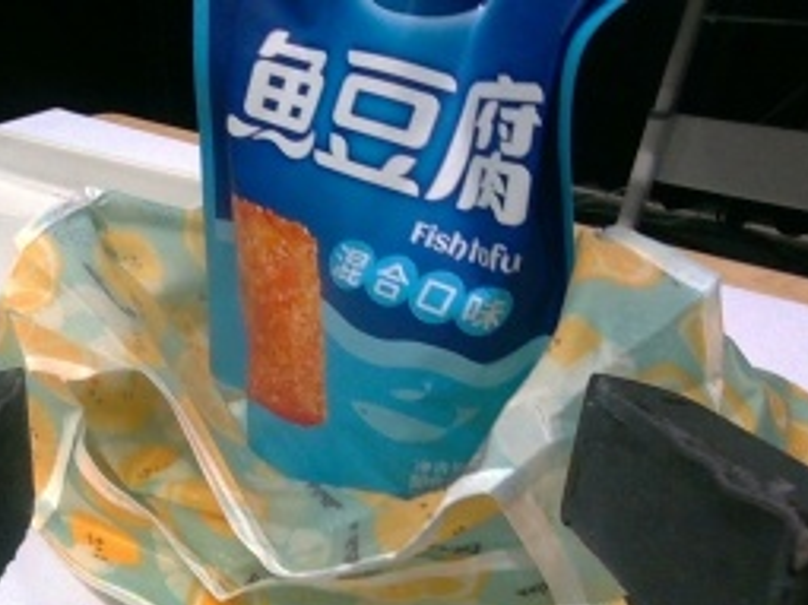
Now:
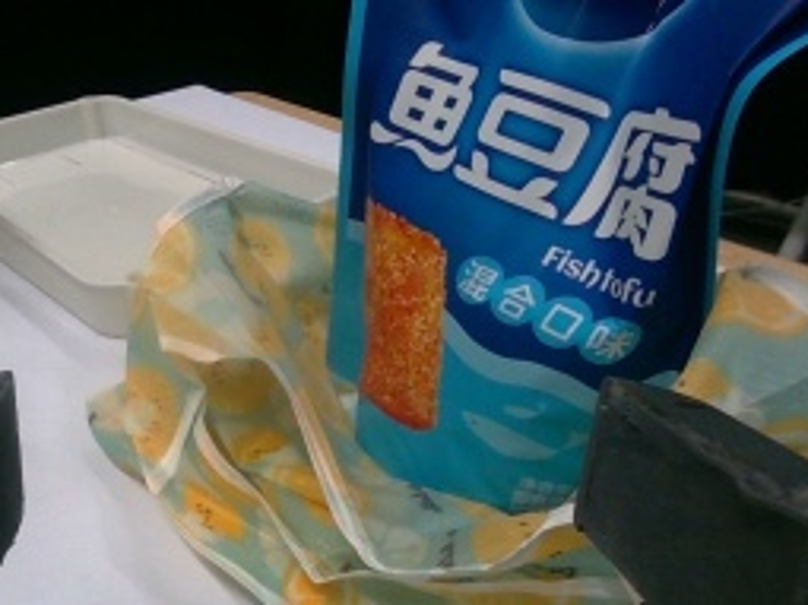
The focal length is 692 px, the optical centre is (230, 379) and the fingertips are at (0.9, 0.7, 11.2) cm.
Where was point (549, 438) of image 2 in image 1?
[438, 417]
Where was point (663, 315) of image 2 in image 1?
[530, 278]
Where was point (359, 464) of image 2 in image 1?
[255, 470]
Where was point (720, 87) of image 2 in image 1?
[555, 46]
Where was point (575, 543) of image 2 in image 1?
[476, 516]
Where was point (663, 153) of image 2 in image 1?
[511, 118]
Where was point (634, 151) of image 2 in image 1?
[484, 121]
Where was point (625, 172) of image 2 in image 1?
[478, 142]
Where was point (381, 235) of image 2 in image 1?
[250, 231]
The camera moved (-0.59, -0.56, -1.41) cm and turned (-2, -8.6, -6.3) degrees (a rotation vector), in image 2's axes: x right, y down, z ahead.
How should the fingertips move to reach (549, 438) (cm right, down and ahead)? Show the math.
Same point in image 1: (438, 417)
Lens distortion: small
With the camera's turn undone = (438, 417) rotated by (2, 8.6, 6.3) degrees = (552, 424)
Shift in y = 424 − 438 = -14 px
Pixels from centre = 424 − 379 = 45 px
Depth = (focal length × move down − pixels from centre × move ahead) / shift = (692 × (-0.56) − 45 × (-1.41)) / (-14) = (-387.52 − (-63.45)) / (-14) = -324.07 / (-14) = 23.1 cm
Right of the camera = (x − centre x) × depth / focal length = (549 − 230) × 23.1 / 692 = 10.6 cm
Down from the camera = (y − centre y) × depth / focal length = (438 − 379) × 23.1 / 692 = 2.0 cm
Offset = (right, down, depth) − fingertips = (10.6, 2.0, 23.1) − (0.9, 0.7, 11.2) = (9.7, 1.3, 11.9) cm
Between the fingers? no
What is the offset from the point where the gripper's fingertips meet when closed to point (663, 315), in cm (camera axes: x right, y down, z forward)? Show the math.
Same point in image 1: (530, 278)
Lens distortion: small
With the camera's turn undone = (530, 278) rotated by (2, 8.6, 6.3) degrees = (677, 286)
Shift in y = 286 − 315 = -29 px
Pixels from centre = 286 − 379 = -93 px
Depth = (focal length × move down − pixels from centre × move ahead) / shift = (692 × (-0.56) − (-93) × (-1.41)) / (-29) = (-387.52 − 131.13) / (-29) = -518.65 / (-29) = 17.9 cm
Right of the camera = (x − centre x) × depth / focal length = (663 − 230) × 17.9 / 692 = 11.2 cm
Down from the camera = (y − centre y) × depth / focal length = (315 − 379) × 17.9 / 692 = -1.7 cm
Offset = (right, down, depth) − fingertips = (11.2, -1.7, 17.9) − (0.9, 0.7, 11.2) = (10.3, -2.4, 6.7) cm
Between the fingers? no
